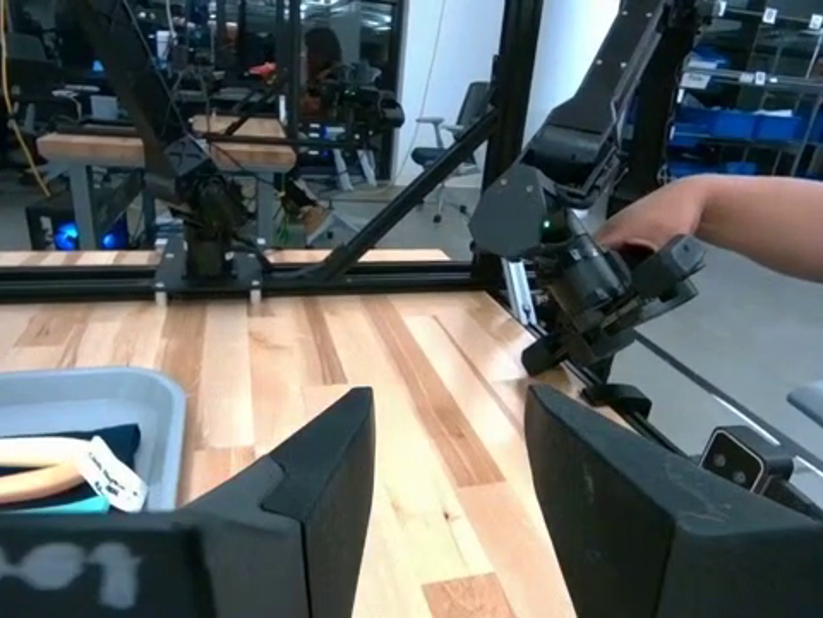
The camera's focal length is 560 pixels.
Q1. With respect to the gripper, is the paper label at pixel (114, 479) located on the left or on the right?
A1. That's left.

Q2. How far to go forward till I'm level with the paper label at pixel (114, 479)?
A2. 19.2 centimeters forward.

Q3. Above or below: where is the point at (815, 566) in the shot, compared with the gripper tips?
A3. The point at (815, 566) appears below the gripper tips in the shot.

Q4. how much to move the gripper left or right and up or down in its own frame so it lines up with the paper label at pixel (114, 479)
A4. Go 19.3 centimeters left and 16.0 centimeters down.

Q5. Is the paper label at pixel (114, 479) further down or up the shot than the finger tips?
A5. The paper label at pixel (114, 479) is further down in the shot.

